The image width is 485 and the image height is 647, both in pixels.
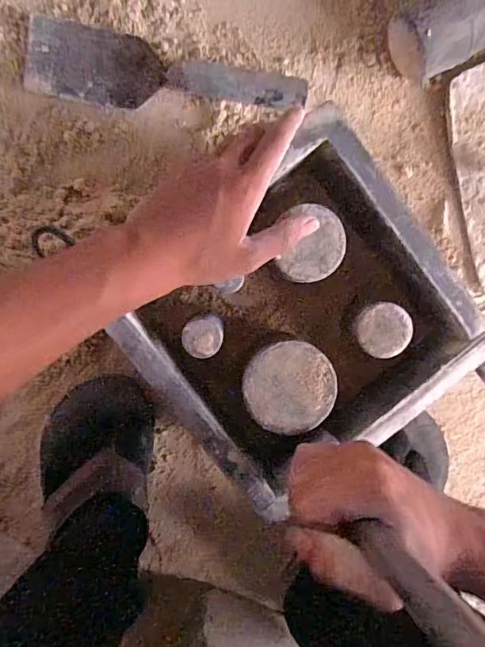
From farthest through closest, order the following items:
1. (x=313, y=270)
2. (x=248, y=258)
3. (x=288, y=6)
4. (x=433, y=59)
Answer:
(x=288, y=6) → (x=433, y=59) → (x=313, y=270) → (x=248, y=258)

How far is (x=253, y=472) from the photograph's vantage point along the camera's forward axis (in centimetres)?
36.4

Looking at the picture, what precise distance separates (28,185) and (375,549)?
0.43 m

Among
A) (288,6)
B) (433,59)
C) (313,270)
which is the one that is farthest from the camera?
(288,6)

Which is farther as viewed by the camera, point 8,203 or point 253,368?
point 8,203

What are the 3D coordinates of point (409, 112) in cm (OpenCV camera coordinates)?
(16.9, -21.4, 45.9)

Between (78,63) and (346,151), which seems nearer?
(346,151)

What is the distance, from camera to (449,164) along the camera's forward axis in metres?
0.46

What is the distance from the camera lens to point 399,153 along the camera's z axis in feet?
1.52

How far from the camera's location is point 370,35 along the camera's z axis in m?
0.45

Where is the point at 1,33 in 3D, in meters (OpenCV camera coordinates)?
(-0.230, -0.277, 0.433)

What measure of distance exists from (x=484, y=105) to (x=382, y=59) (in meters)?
0.11

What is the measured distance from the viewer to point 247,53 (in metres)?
0.45

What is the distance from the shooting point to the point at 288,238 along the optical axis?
1.078ft

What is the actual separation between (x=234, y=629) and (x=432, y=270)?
0.39 metres

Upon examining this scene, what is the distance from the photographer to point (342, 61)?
1.473ft

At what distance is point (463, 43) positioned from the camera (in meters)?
0.40

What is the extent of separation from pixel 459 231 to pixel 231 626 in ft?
1.52

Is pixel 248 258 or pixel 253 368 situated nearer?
pixel 248 258

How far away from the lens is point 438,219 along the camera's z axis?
18.47 inches

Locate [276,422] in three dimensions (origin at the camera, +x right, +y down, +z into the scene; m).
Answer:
(0.027, 0.079, 0.360)

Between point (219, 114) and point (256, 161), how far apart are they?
162 mm

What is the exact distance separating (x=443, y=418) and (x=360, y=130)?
0.32m
